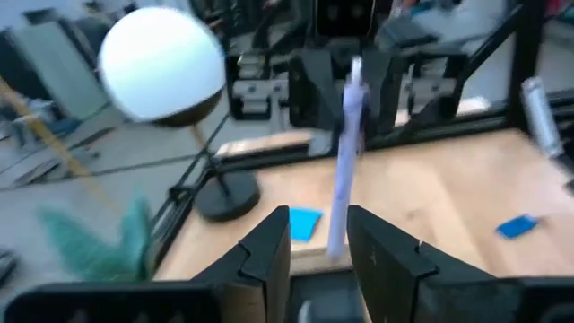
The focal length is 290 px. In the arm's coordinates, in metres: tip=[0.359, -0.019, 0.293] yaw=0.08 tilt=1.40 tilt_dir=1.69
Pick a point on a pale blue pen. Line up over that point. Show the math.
Pale blue pen: at (355, 90)
Where the gripper would land: below the picture
Error right in the picture ≈ 0.030 m
Error up in the picture ≈ 0.066 m
Picture right, in the arm's axes = (cos(yaw), sin(yaw)) = (cos(0.08), sin(0.08)) = (0.997, 0.080)
Picture up, in the arm's axes = (-sin(yaw), cos(yaw)) = (-0.080, 0.997)
Move = error right × picture right + error up × picture up = 0.030 × (0.997, 0.080) + 0.066 × (-0.080, 0.997) = (0.025, 0.068) m
Goal = tip + move = (0.359, -0.019) + (0.025, 0.068) = (0.384, 0.049) m
Distance to move = √(0.025² + 0.068²) = 0.072 m
Lined up before moving (within 0.02 m)? 0.072 ≥ 0.02, so no
